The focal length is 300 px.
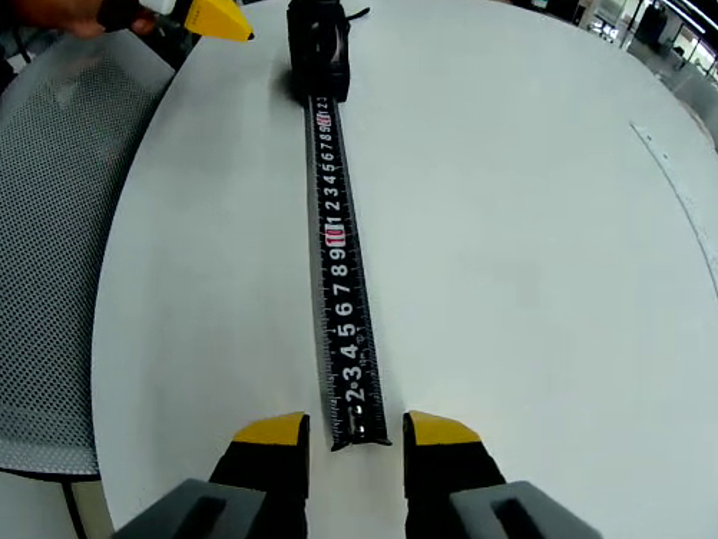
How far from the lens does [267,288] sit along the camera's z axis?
15.8cm

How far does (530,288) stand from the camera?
15.7 centimetres

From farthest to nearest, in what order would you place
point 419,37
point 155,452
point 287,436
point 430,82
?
point 419,37 → point 430,82 → point 155,452 → point 287,436

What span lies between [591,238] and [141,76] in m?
0.475

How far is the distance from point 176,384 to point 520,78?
0.413 meters

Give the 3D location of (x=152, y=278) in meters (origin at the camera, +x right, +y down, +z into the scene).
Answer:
(-0.131, 0.006, 0.160)

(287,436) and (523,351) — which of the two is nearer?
(287,436)

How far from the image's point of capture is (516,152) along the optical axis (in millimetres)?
201

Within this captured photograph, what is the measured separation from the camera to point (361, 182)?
0.609 ft

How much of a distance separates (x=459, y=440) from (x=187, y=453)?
13.6 centimetres

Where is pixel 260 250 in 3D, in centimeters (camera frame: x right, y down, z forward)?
(-5.7, -1.1, 16.7)

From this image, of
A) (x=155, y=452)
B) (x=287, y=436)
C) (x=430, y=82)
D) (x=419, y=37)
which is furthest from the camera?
(x=419, y=37)

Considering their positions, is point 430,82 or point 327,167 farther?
point 430,82

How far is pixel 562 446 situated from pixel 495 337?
0.080 meters

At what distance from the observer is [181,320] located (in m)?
0.150

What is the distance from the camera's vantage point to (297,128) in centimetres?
20.9

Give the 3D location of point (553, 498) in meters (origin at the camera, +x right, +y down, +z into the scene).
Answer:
(0.110, 0.129, 0.107)

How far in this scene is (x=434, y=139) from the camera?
0.667 feet

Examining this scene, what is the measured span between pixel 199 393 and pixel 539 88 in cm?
40.8

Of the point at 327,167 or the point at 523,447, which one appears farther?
the point at 327,167

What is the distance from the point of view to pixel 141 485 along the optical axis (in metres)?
0.108

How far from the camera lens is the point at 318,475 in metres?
0.120
